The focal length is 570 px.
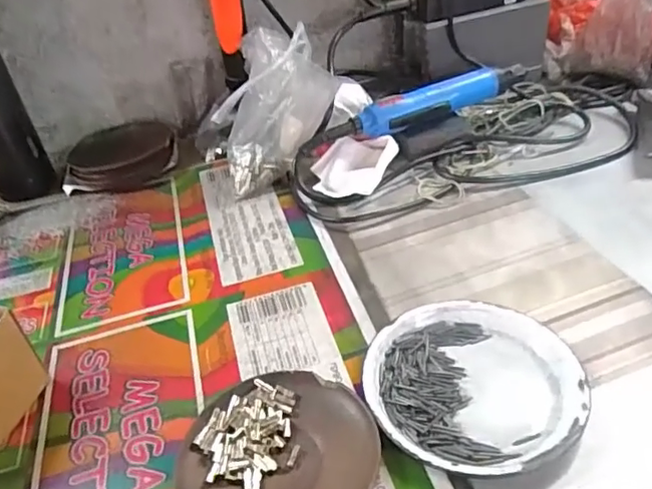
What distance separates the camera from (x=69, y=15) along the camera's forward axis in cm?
61.8

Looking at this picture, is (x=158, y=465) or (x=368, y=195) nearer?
(x=158, y=465)

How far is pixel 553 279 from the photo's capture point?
44.2 cm

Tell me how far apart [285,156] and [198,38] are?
0.20 meters

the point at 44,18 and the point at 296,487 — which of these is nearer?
the point at 296,487

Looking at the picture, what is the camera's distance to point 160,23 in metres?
0.65

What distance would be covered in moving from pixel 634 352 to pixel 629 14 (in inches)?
17.47

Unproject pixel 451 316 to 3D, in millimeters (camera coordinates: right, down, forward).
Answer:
(91, 52, 414)

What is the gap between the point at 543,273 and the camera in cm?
44.9

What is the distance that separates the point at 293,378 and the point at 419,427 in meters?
0.09

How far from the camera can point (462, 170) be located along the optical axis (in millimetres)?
583

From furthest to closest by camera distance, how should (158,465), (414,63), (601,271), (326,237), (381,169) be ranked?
(414,63) > (381,169) > (326,237) > (601,271) > (158,465)

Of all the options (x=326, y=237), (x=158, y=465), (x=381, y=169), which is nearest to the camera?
(x=158, y=465)

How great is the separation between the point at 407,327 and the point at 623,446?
0.489 feet

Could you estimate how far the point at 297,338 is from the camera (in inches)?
16.58

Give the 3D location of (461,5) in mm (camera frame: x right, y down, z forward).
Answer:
(149, -262, 627)

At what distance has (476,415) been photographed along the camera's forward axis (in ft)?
1.15

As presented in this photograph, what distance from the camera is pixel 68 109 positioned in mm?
663

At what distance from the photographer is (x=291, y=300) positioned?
17.84 inches

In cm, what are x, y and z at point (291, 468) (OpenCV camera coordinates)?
(-2.0, 13.0, 33.1)

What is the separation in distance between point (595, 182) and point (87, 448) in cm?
48.2

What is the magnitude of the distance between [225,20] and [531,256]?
39.4 cm

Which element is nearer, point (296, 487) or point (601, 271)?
point (296, 487)
